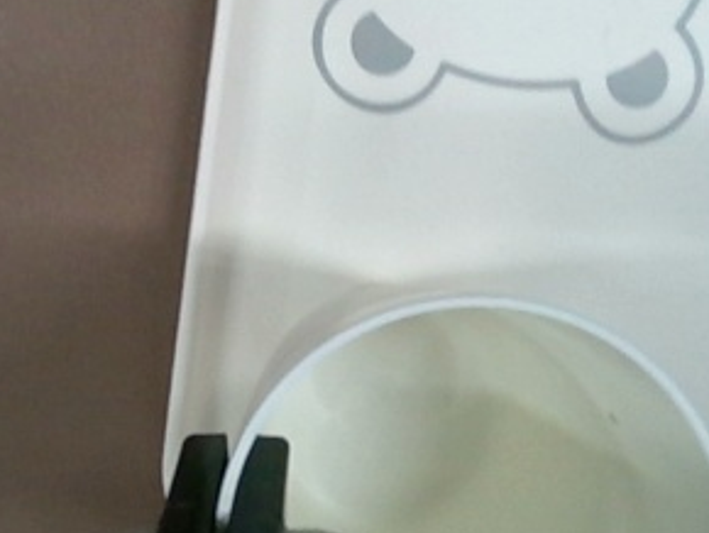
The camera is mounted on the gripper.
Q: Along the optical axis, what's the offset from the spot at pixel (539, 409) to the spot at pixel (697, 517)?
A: approx. -46mm
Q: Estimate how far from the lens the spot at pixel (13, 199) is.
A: approx. 217mm
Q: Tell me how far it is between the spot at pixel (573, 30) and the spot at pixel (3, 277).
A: approx. 147mm
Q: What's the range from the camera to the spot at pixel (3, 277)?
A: approx. 220mm
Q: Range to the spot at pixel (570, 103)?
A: approx. 226mm
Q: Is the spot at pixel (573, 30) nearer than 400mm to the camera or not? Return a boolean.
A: true
